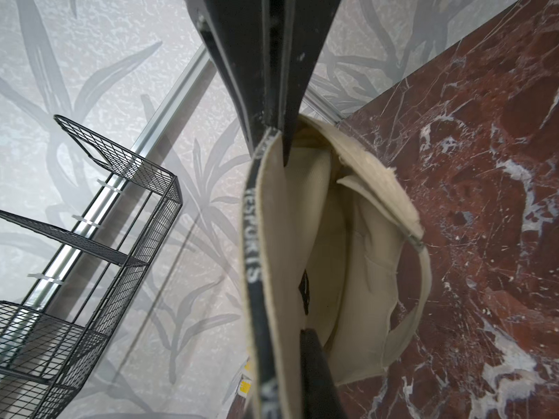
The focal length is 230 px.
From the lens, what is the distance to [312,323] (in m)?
0.135

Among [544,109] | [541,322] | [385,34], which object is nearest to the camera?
[541,322]

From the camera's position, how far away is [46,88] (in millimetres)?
480

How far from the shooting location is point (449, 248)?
0.255 m

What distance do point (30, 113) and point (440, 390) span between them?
2.407ft

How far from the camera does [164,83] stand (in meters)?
0.568

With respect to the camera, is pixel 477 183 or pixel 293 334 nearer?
pixel 293 334

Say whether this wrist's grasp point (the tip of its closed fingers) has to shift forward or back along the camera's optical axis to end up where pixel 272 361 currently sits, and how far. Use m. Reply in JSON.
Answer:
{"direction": "back", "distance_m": 0.047}

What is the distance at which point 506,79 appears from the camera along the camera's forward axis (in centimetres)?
28.2

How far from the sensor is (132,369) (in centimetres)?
47.9

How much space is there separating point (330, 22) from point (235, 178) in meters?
0.553

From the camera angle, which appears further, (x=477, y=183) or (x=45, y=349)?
(x=45, y=349)

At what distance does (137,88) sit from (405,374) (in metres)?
0.681

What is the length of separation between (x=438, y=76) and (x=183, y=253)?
0.600 meters

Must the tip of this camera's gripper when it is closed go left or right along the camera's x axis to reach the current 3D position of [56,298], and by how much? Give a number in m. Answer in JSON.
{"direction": "left", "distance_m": 0.385}

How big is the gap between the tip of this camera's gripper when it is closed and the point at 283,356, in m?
0.049

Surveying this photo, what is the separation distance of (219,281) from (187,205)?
181 millimetres

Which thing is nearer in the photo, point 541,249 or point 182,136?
point 541,249

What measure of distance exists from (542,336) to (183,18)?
2.691 ft

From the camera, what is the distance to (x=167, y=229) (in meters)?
0.516

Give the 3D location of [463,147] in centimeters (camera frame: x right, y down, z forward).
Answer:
(24.2, -7.6, 29.3)

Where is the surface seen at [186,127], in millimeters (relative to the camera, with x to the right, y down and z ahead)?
(-219, -183, 577)

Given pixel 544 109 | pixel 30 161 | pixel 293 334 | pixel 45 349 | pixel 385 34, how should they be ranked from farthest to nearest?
1. pixel 385 34
2. pixel 30 161
3. pixel 45 349
4. pixel 544 109
5. pixel 293 334

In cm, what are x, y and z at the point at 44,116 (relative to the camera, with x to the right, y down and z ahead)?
(-44.0, -16.4, 47.4)

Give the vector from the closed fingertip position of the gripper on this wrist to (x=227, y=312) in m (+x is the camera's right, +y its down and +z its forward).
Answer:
(-0.125, 0.176, 0.466)

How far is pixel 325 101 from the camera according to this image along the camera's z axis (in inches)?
28.25

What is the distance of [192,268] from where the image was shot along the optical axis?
0.544m
